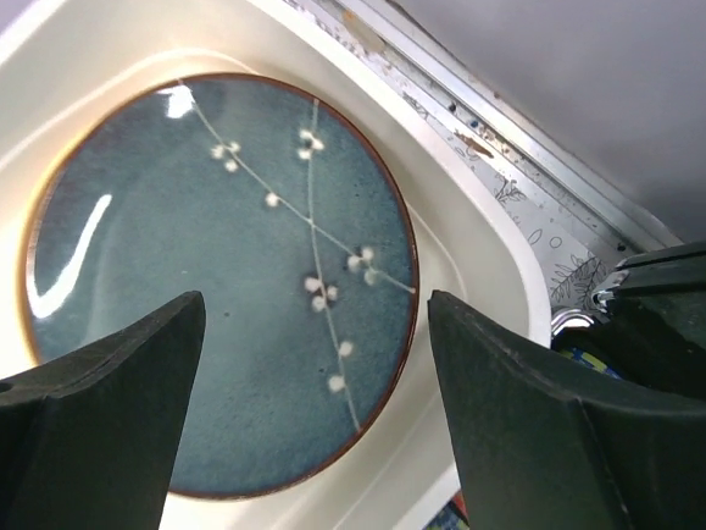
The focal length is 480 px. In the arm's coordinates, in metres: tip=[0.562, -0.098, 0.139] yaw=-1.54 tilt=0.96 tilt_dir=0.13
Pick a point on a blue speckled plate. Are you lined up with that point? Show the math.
Blue speckled plate: pixel (228, 187)
Spot straight below the gripper: (342, 295)
Gap right in the picture ≈ -0.062 m
Gap up in the picture ≈ 0.057 m
Picture right, in the arm's axes = (cos(yaw), sin(yaw)) = (cos(-1.54), sin(-1.54)) = (0.031, -1.000)
Picture up, in the arm's axes = (-sin(yaw), cos(yaw)) = (1.000, 0.031)
Move = gap right × picture right + gap up × picture up = -0.062 × (0.031, -1.000) + 0.057 × (1.000, 0.031) = (0.055, 0.064) m
New position = tip + move = (0.562, -0.098) + (0.055, 0.064) = (0.617, -0.034) m
Distance to move = √(0.055² + 0.064²) = 0.084 m
Lined up (within 0.02 m)? 0.084 ≥ 0.02, so no
